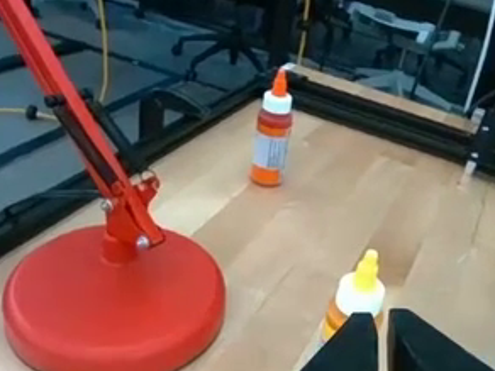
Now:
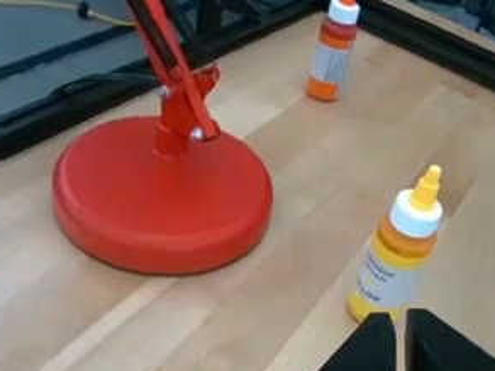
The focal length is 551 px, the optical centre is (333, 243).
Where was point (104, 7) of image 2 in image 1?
hidden
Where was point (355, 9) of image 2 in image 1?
[287, 99]
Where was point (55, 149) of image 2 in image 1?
[3, 272]
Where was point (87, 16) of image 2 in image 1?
[36, 117]
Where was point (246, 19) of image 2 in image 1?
[187, 117]
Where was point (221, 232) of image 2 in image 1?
[175, 335]
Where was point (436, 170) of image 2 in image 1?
[372, 253]
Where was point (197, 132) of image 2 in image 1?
[143, 240]
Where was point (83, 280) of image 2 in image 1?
out of view
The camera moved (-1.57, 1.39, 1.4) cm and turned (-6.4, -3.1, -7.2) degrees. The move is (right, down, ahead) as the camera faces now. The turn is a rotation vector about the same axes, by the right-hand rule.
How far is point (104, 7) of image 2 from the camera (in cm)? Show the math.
Same point in image 1: hidden, so can't triangulate
Depth by eye ≈ 249.1 cm
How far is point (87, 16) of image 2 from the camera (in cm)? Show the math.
Same point in image 1: (36, 117)
Lens distortion: small
With the camera's turn undone = (36, 117) rotated by (6.4, 3.1, 7.2) degrees = (86, 19)
Parallax in y = 19 − 16 = 3 px, too small to triangulate
Depth by eye ≈ 238.9 cm
